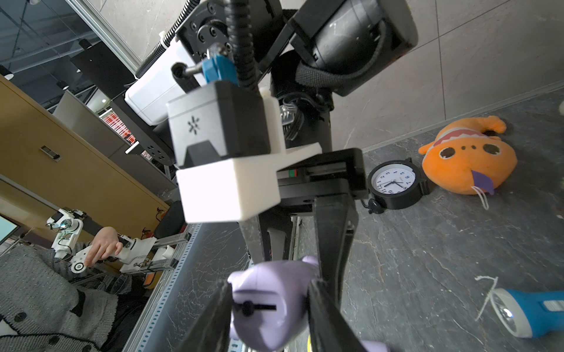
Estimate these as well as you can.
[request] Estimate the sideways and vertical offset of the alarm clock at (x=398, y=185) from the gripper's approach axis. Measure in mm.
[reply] It's 272 millimeters to the right and 119 millimeters down.
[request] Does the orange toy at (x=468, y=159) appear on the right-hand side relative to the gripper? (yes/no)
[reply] yes
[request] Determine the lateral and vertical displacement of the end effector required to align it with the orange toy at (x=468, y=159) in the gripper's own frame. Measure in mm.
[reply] The alignment correction needed for the orange toy at (x=468, y=159) in the gripper's own frame is 323 millimeters to the right and 34 millimeters down.
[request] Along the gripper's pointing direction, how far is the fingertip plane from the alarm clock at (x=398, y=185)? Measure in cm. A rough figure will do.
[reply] The alarm clock at (x=398, y=185): 31 centimeters.
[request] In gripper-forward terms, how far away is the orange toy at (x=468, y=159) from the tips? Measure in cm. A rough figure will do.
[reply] Approximately 24 centimeters.
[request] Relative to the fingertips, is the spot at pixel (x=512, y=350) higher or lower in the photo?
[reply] In the photo, the spot at pixel (x=512, y=350) appears lower than the fingertips.
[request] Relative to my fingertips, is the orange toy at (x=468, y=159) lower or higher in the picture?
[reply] In the picture, the orange toy at (x=468, y=159) appears higher than the fingertips.
